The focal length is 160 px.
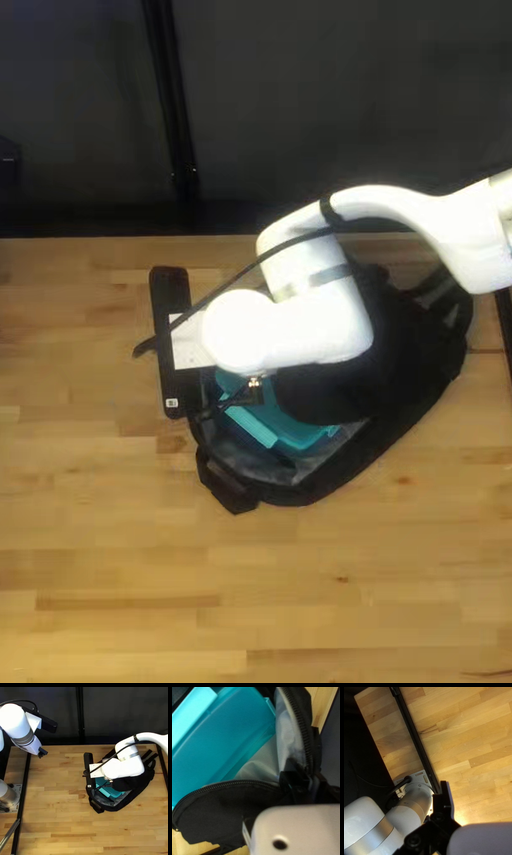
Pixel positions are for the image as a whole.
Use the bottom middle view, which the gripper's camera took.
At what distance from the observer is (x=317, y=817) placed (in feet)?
0.258

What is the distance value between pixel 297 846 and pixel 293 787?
0.059 metres

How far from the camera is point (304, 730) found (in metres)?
0.143

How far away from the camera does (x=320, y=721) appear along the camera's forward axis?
449 millimetres

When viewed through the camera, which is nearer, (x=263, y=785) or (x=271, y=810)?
(x=271, y=810)

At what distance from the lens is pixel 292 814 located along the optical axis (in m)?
0.079

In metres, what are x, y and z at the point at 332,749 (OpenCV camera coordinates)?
(0.267, -0.078, 0.620)

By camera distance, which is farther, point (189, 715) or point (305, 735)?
point (189, 715)

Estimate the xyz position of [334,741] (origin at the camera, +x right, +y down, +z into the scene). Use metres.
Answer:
(0.268, -0.102, 0.611)

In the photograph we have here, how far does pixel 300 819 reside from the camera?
77mm

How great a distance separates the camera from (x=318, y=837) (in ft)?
0.230

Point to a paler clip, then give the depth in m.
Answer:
(180, 727), 0.185 m

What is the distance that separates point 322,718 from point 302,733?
13.69 inches

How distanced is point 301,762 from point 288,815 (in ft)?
0.254

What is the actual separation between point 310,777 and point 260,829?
73 millimetres

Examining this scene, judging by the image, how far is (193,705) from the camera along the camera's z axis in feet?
0.599

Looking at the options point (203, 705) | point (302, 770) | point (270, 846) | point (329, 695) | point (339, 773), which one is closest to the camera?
point (270, 846)

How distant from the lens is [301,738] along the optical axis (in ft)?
0.474
